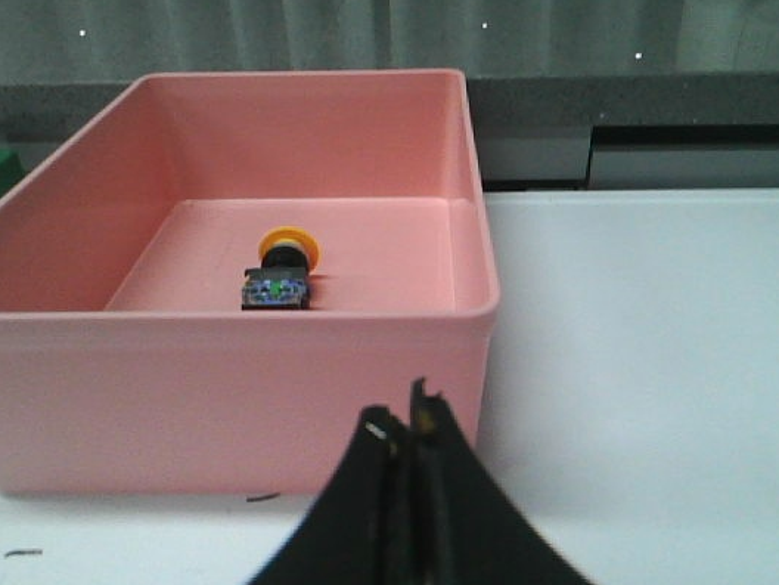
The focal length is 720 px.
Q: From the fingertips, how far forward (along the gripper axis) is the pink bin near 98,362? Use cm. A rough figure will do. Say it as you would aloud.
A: fifteen centimetres
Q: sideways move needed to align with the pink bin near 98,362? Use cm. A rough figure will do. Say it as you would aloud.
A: left twelve centimetres
